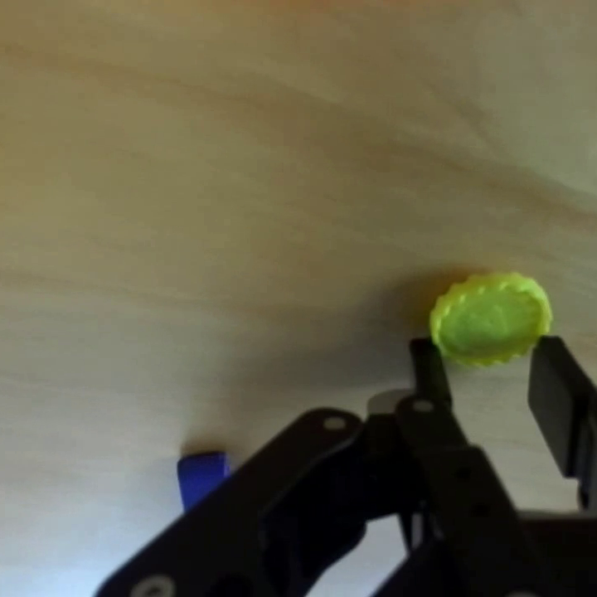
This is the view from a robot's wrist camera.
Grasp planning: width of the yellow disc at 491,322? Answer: 3.3 centimetres
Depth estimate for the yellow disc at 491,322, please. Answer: 16.4 centimetres
